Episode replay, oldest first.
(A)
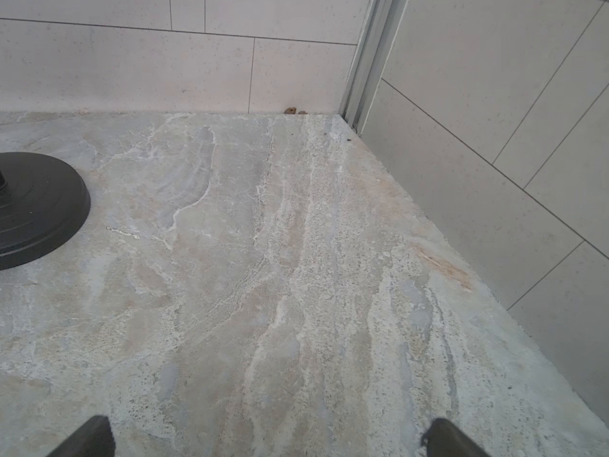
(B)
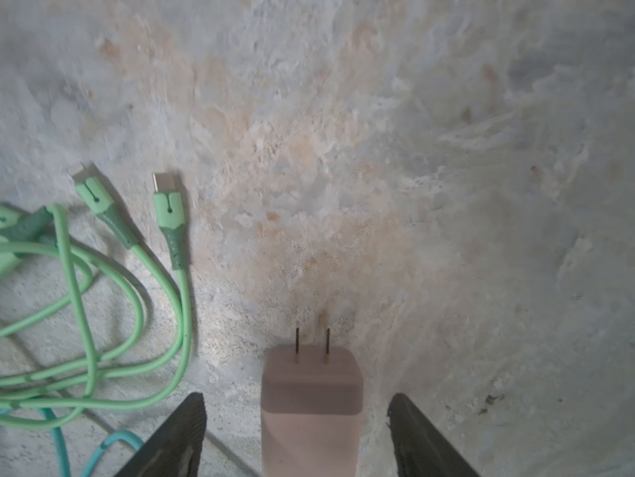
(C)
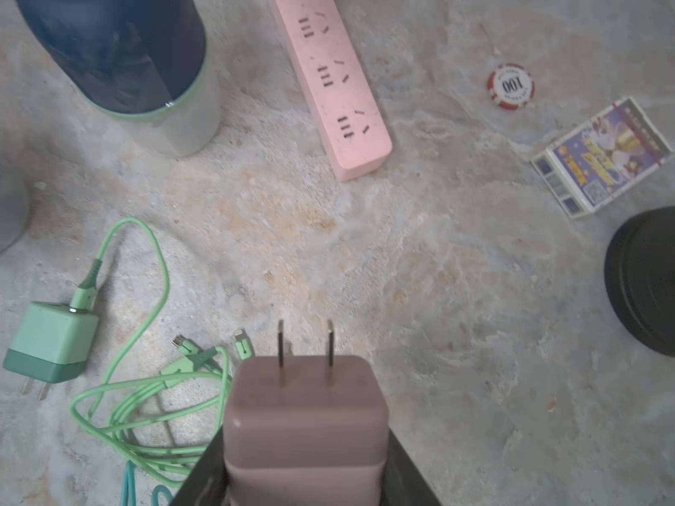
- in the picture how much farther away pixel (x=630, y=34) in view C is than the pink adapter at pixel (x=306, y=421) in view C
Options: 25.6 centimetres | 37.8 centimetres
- 25.6 centimetres
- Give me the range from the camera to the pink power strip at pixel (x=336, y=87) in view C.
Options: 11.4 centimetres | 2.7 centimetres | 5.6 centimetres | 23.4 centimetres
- 23.4 centimetres
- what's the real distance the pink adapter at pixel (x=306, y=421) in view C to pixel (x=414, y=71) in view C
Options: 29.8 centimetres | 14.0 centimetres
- 29.8 centimetres
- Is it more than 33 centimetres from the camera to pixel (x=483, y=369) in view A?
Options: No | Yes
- No
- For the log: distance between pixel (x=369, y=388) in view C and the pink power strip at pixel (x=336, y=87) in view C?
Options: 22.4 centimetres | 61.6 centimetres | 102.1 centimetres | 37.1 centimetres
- 22.4 centimetres
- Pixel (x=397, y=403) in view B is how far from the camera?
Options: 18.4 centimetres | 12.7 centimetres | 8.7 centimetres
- 8.7 centimetres
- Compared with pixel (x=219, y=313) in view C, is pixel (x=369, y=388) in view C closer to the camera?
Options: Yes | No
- Yes
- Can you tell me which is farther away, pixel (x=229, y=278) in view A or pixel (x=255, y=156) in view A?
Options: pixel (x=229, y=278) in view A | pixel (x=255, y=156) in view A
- pixel (x=255, y=156) in view A
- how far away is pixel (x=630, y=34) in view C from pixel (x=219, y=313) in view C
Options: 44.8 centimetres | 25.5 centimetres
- 44.8 centimetres
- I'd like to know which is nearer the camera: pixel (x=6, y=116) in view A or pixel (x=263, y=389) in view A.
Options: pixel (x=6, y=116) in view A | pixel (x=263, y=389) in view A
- pixel (x=263, y=389) in view A
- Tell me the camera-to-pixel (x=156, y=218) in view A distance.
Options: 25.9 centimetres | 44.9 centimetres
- 25.9 centimetres
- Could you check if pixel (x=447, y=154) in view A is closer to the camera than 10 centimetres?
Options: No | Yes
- No
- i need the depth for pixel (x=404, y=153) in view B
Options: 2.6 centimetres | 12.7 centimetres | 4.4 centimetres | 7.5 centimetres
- 12.7 centimetres
